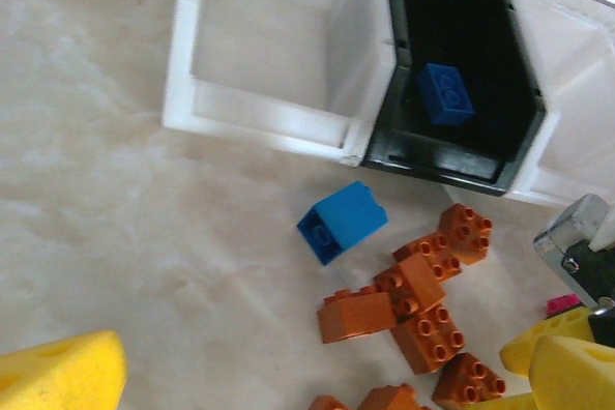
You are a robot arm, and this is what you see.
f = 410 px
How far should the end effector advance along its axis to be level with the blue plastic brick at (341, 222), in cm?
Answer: 13.7
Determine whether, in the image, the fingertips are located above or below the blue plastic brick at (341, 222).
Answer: below
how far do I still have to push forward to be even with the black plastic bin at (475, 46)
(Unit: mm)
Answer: 304
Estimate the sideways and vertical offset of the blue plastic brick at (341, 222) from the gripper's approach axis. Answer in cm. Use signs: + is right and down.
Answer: +0.8, +3.9
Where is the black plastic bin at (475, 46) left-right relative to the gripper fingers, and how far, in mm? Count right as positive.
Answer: +127
